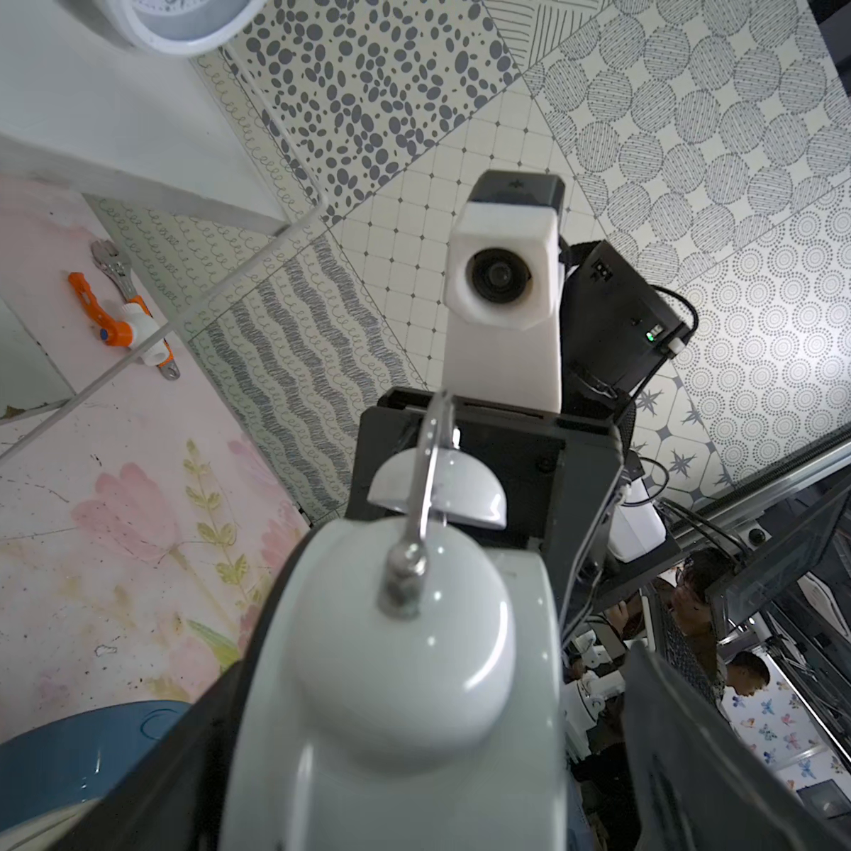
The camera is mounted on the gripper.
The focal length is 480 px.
The along-axis distance from the fingertips to the white clock works out to 16 cm.
The alignment correction needed for the white clock in the tool frame is 10 cm to the left and 13 cm up.
